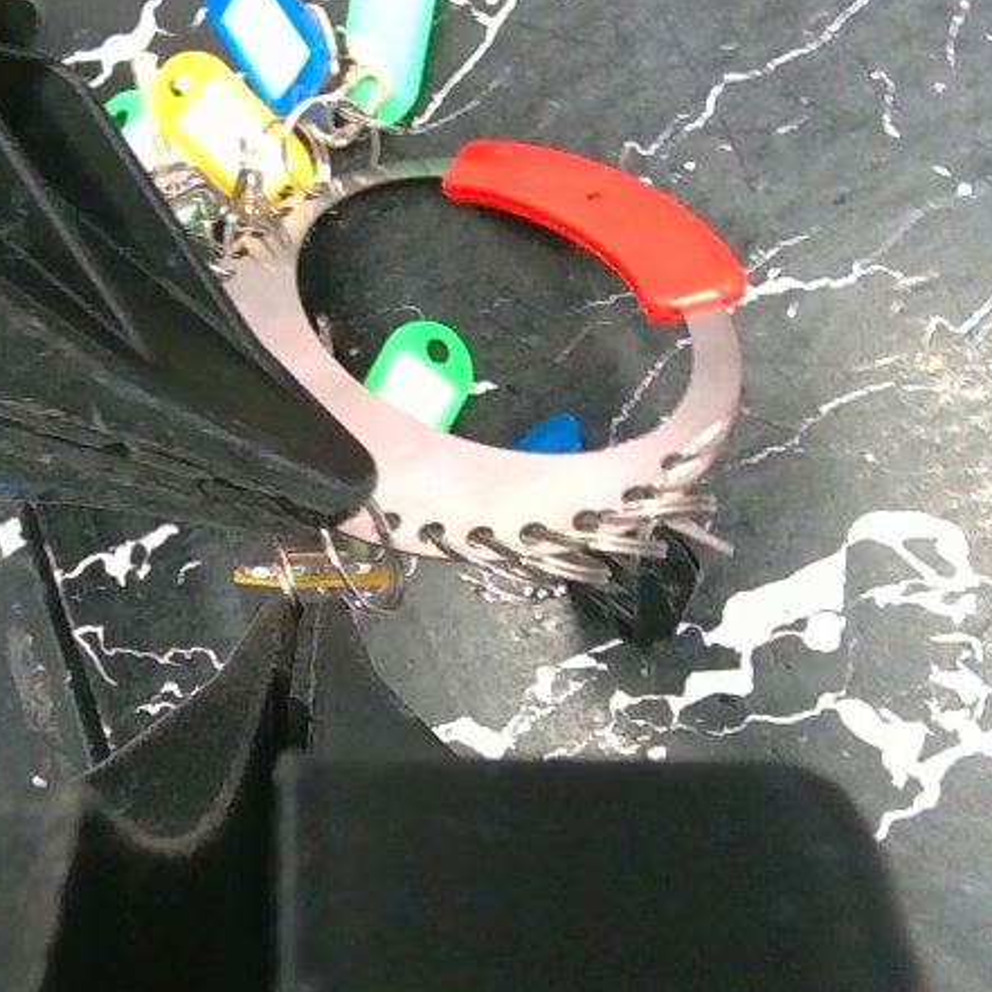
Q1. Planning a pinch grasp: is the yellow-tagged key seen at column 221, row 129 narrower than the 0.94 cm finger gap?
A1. no

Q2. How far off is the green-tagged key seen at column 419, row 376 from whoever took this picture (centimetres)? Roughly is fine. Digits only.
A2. 21

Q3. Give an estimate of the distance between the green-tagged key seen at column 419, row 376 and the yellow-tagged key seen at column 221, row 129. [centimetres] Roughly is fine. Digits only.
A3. 8

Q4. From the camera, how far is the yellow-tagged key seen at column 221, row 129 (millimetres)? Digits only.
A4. 227

